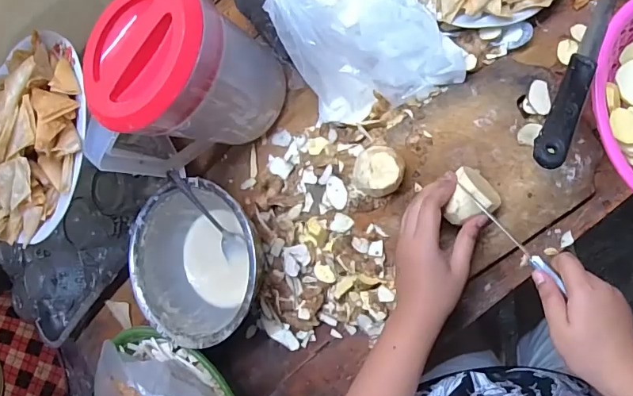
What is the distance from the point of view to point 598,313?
1.104 ft

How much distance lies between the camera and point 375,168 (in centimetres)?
47.8

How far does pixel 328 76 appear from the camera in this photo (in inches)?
19.42

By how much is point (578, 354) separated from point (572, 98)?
8.52 inches

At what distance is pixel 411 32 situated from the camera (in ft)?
1.50

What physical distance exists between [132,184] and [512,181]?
445 millimetres

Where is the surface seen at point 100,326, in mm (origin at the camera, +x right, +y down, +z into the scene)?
(-339, 169, 668)

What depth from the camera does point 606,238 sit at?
3.659ft

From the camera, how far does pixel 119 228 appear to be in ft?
2.02

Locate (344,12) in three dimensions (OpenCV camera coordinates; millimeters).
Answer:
(17, -189, 481)

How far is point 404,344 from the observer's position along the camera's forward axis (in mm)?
429

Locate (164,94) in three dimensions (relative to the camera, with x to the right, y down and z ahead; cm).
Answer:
(-12.3, -8.0, 36.5)

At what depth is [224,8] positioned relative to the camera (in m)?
0.61

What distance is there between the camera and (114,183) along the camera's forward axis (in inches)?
21.33
